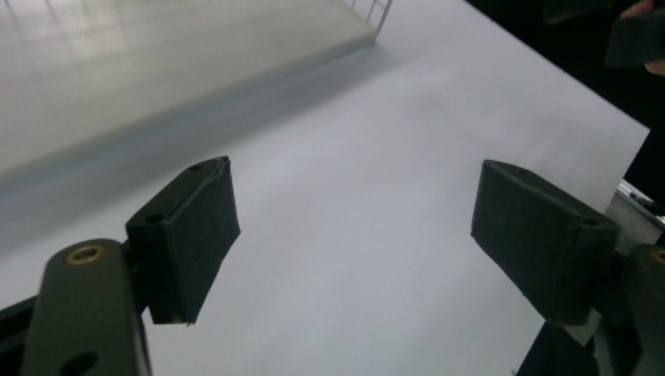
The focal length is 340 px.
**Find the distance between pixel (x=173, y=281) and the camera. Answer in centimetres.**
7.3 centimetres

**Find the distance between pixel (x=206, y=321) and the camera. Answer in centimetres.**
18.9 centimetres

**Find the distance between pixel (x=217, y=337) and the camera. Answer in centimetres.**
18.6 centimetres

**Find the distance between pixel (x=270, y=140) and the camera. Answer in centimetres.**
27.2 centimetres

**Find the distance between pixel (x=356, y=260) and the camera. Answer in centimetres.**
23.4 centimetres

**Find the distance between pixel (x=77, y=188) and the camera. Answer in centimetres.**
21.0 centimetres

